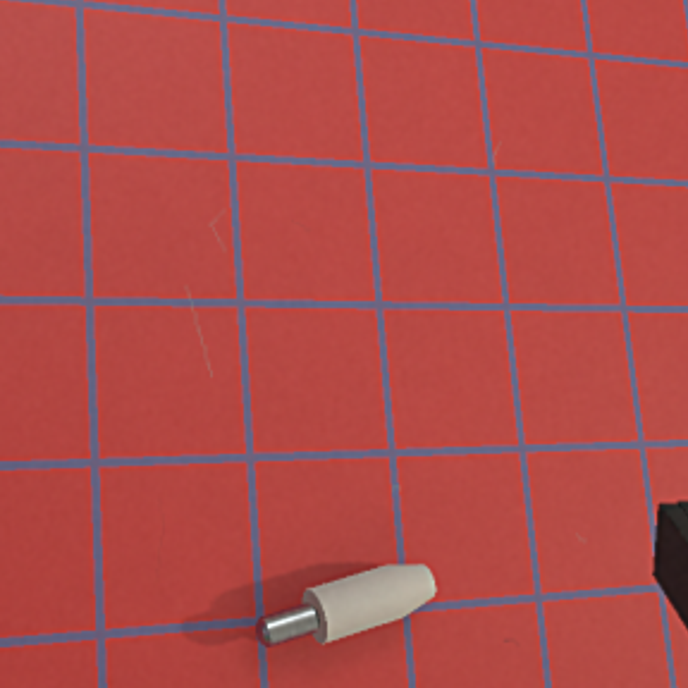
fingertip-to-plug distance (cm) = 8.3
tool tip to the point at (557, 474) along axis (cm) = 10.2
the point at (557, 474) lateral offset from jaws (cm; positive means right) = +6.9
